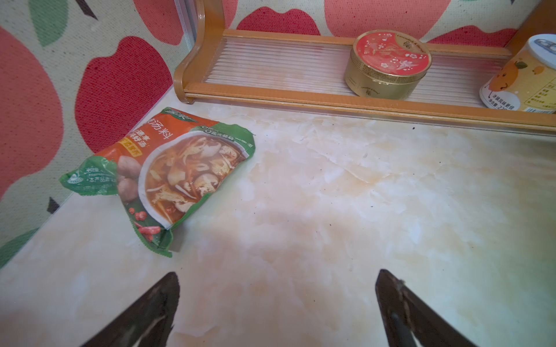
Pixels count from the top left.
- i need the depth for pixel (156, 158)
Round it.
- 7 inches
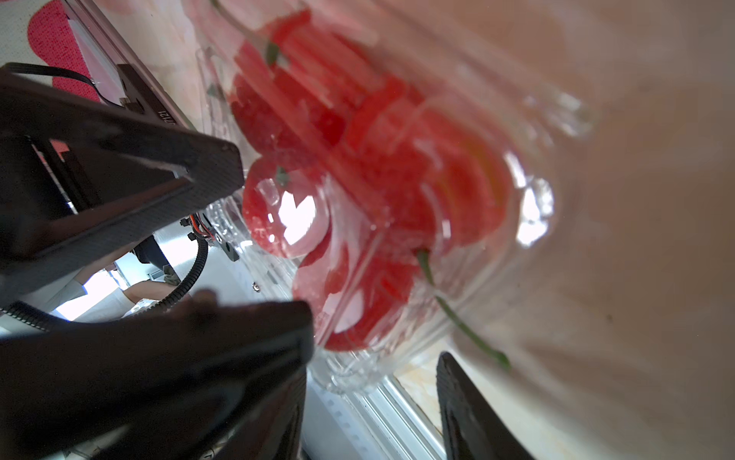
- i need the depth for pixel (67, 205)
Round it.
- 7 inches
